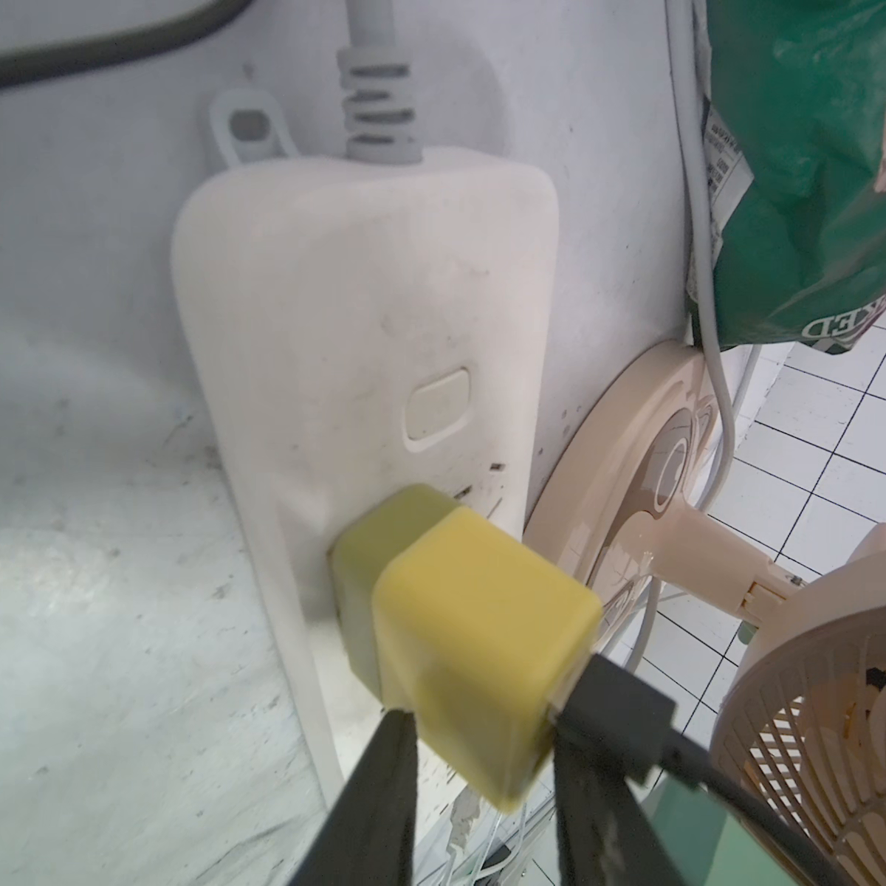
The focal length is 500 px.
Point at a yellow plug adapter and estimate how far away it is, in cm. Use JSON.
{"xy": [466, 622], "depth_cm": 7.7}
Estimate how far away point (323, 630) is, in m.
0.101
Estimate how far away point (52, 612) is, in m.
0.079
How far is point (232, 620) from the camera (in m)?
0.109
